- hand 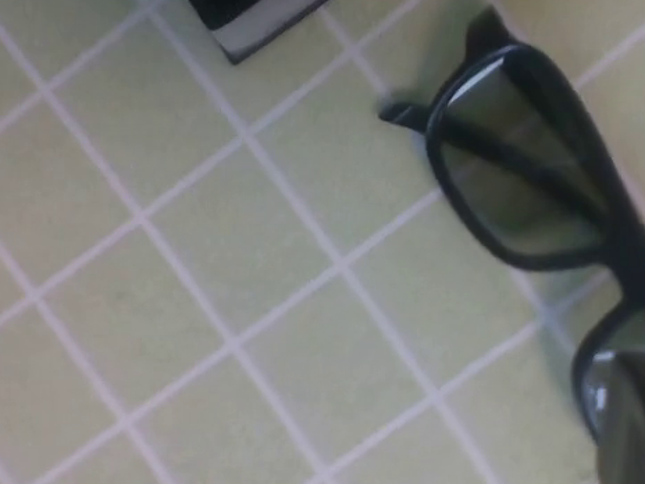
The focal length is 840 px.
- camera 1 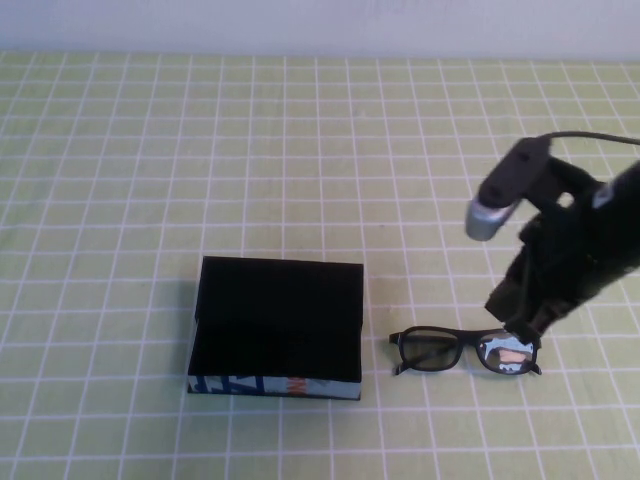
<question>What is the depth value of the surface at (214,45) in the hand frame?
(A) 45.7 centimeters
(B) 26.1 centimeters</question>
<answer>B</answer>
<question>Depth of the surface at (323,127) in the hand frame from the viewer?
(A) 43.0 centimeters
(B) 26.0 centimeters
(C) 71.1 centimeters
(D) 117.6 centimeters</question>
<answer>B</answer>
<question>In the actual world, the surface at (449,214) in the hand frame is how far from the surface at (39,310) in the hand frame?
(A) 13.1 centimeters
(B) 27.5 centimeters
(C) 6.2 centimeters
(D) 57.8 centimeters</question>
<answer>A</answer>
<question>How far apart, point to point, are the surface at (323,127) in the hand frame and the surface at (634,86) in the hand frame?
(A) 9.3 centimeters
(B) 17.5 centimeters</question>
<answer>A</answer>
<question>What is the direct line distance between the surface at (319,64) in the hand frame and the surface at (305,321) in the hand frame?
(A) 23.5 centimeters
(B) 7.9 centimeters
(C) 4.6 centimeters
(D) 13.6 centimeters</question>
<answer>B</answer>
